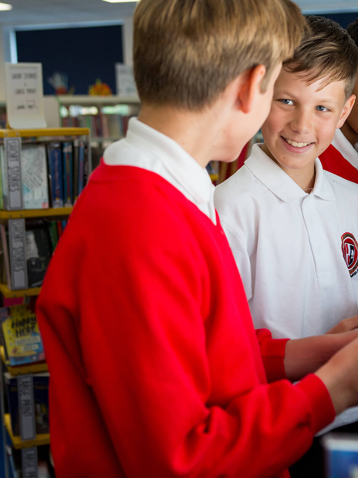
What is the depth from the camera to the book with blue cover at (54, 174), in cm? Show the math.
Edge pixels: (53, 142), (57, 207)
Actual size across the line of sight ≈ 28.0 cm
Apparent size = √((57 - 53)² + (207 - 142)²) = 65 px
Focal length ≈ 590 px
Distance from the camera = focal length × actual size / apparent size = 590 × 28.0 / 65 = 254.2 cm
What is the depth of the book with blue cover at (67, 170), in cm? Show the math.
Edge pixels: (67, 141), (67, 206)
Actual size across the line of sight ≈ 27.9 cm
Apparent size = 206 - 141 = 65 px
Distance from the camera = focal length × actual size / apparent size = 590 × 27.9 / 65 = 253.2 cm
